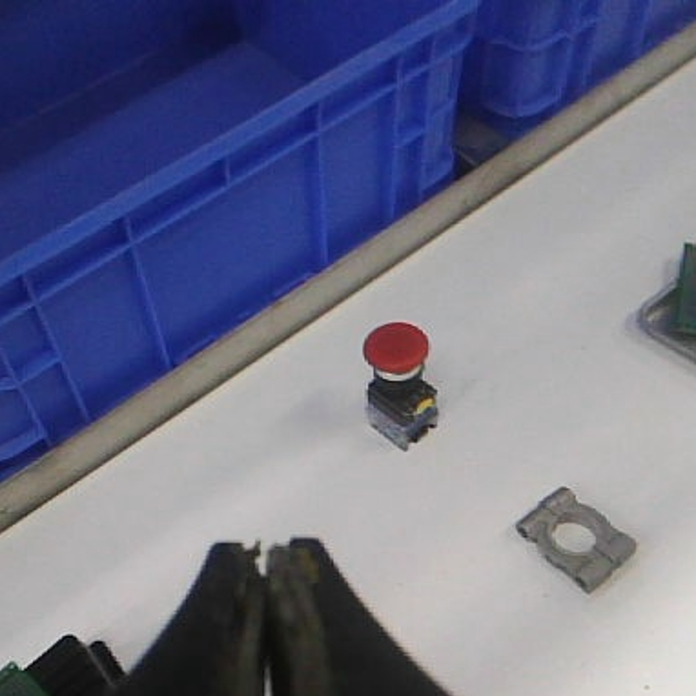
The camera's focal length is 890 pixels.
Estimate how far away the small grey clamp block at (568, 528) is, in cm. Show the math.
True span ≈ 5.2 cm
Edge pixels: (541, 503), (613, 571)
Span in pixels = √((613 - 541)² + (571 - 503)²) = 99 px
Distance from the camera = focal length · true span / span in pixels = 890 · 5.2 / 99 = 46.7 cm
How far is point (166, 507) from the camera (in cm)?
56.6
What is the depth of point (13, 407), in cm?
53.1
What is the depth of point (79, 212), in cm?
70.1
